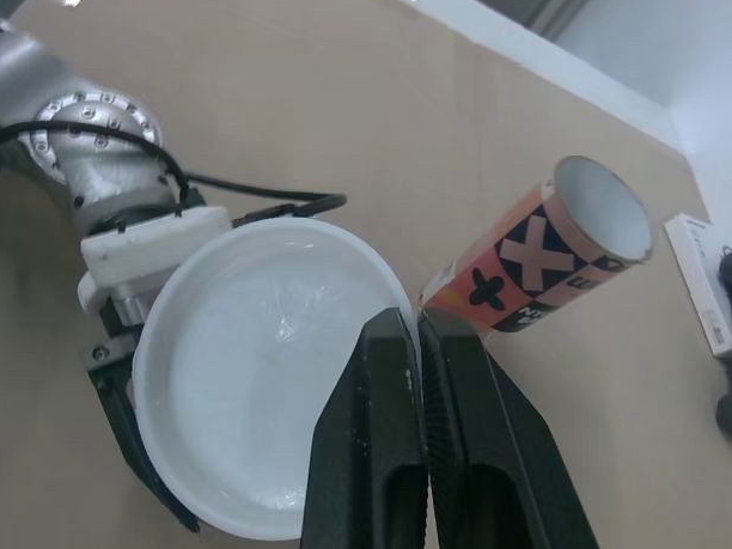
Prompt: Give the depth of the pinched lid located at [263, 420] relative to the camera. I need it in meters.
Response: 0.114 meters.

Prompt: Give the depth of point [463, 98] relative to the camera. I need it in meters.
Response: 0.513 meters.

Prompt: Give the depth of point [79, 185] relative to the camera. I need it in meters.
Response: 0.217 meters.

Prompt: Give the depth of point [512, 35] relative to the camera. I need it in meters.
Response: 0.645 meters.

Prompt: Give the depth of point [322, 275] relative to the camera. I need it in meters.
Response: 0.116 meters.

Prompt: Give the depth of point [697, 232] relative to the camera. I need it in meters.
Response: 0.562 meters.

